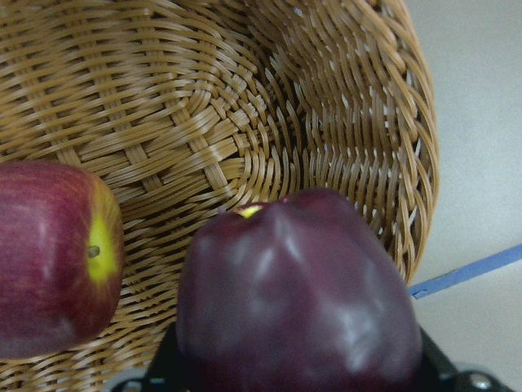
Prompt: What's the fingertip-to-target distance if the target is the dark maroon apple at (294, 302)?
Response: The fingertips are 5.7 centimeters from the dark maroon apple at (294, 302).

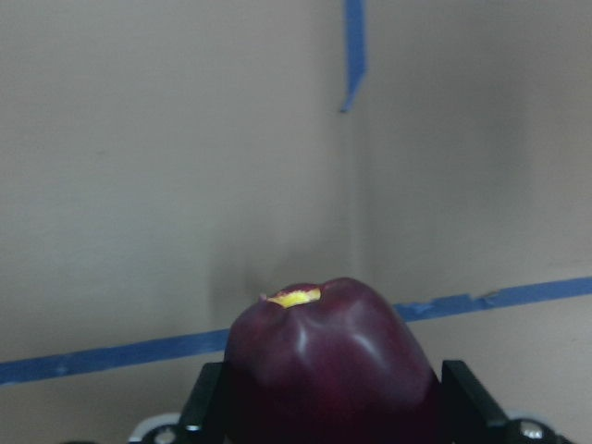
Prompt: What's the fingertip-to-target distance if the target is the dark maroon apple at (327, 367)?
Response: The fingertips are 3.2 centimeters from the dark maroon apple at (327, 367).

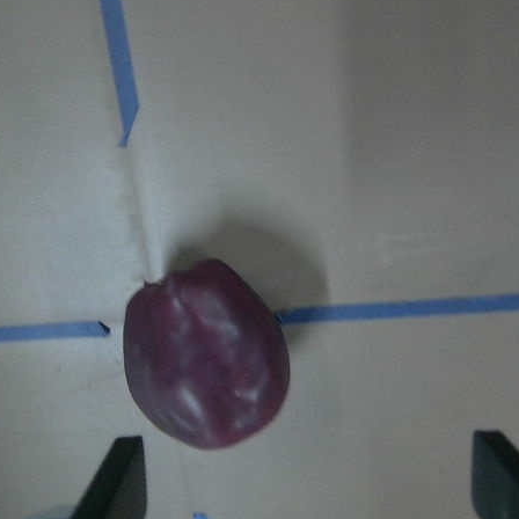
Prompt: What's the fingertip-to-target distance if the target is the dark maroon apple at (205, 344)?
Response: The fingertips are 9.8 centimeters from the dark maroon apple at (205, 344).

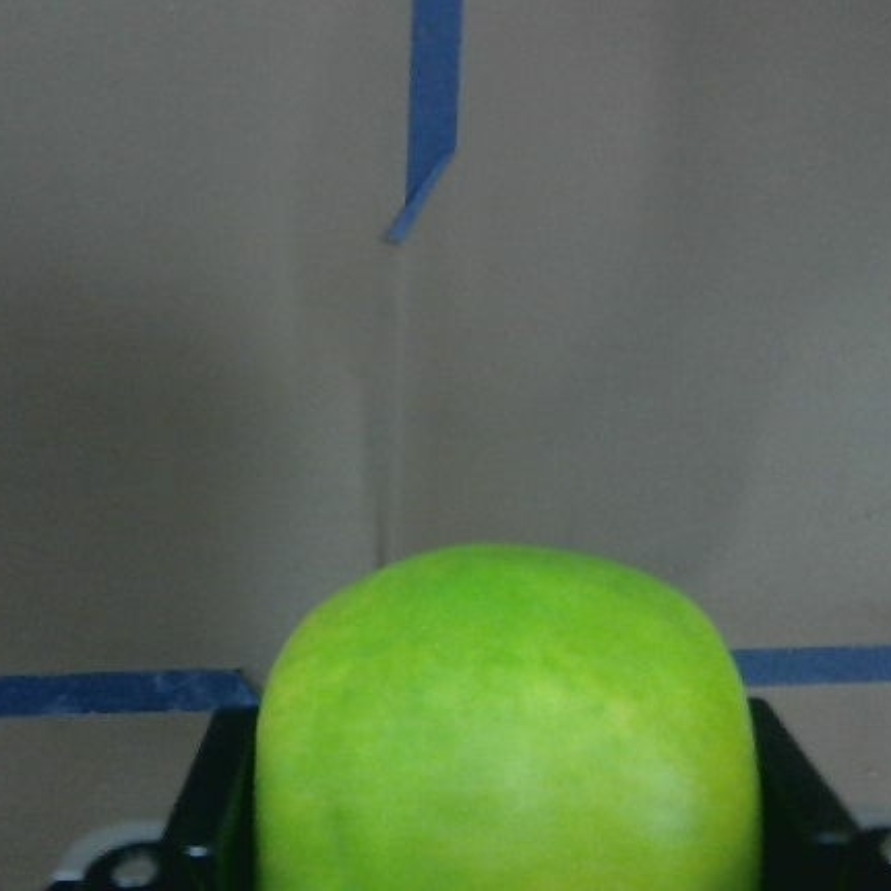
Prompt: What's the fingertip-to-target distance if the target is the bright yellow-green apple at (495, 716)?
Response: The fingertips are 3.2 centimeters from the bright yellow-green apple at (495, 716).

